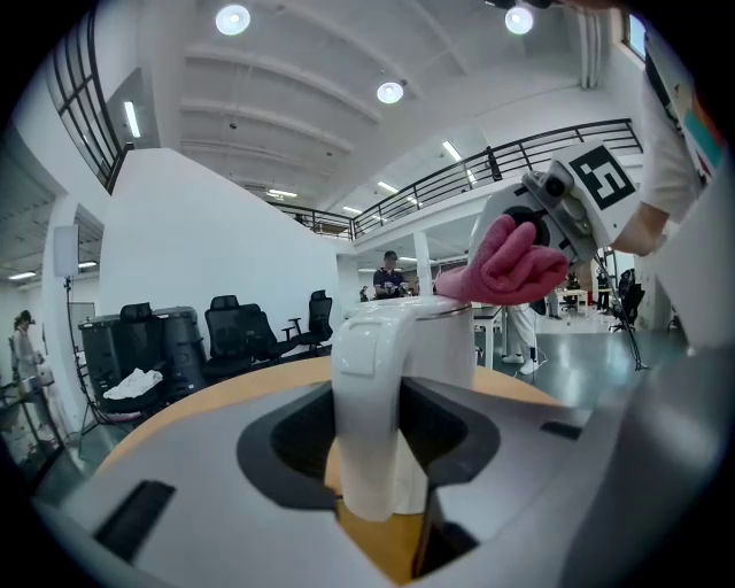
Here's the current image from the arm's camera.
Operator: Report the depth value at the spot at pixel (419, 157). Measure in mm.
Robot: Maybe 5243 mm.
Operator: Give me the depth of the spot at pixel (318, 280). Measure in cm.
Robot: 328.3 cm or so.
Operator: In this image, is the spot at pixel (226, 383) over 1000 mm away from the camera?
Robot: No
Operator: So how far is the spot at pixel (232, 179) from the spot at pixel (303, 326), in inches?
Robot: It's about 277.7 in.
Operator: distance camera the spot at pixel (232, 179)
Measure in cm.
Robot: I'd estimate 515.8 cm.
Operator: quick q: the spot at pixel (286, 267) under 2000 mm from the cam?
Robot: No
